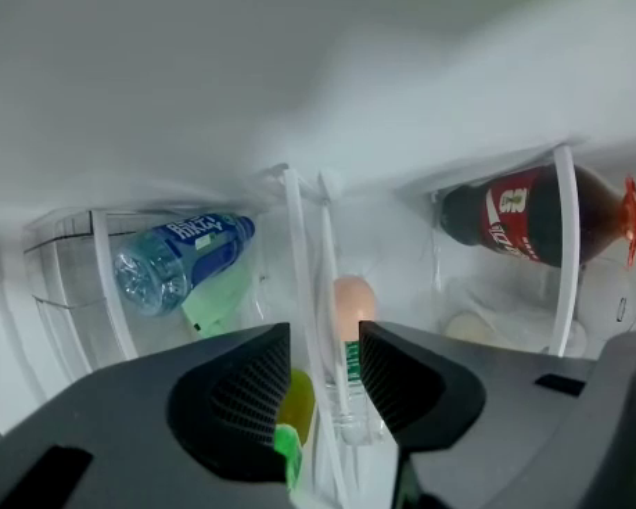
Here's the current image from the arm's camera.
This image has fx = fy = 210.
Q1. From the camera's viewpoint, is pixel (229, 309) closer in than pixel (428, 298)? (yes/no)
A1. yes

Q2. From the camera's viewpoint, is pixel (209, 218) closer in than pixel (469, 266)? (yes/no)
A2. yes

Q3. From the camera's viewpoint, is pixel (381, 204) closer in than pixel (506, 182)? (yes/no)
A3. no

